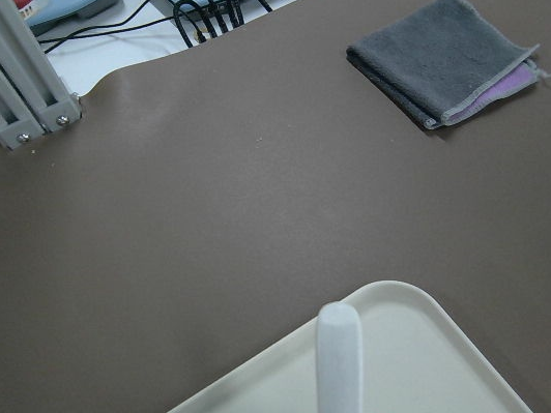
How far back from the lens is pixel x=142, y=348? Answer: 30.8 cm.
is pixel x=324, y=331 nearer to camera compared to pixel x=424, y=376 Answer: Yep.
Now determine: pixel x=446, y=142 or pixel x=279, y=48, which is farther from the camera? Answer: Pixel x=279, y=48.
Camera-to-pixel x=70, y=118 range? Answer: 41.7 cm.
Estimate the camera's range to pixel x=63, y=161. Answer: 40.1 cm.
